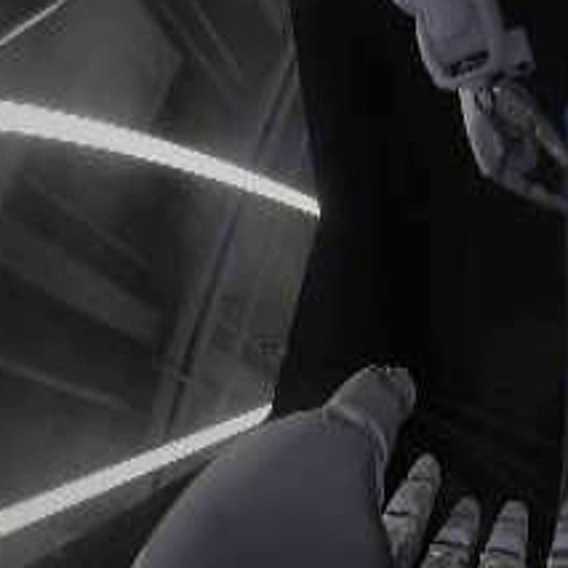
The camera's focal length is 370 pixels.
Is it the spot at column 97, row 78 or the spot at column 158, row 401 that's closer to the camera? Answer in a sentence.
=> Pretty sure it's the spot at column 97, row 78.
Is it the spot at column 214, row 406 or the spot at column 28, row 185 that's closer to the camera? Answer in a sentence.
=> Pretty sure it's the spot at column 28, row 185.
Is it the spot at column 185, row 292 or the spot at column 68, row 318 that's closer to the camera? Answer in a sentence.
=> Pretty sure it's the spot at column 68, row 318.
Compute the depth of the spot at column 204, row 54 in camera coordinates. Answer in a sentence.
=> I'd say 259 centimetres.
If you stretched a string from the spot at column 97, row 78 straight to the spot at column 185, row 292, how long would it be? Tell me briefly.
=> About 128 centimetres apart.
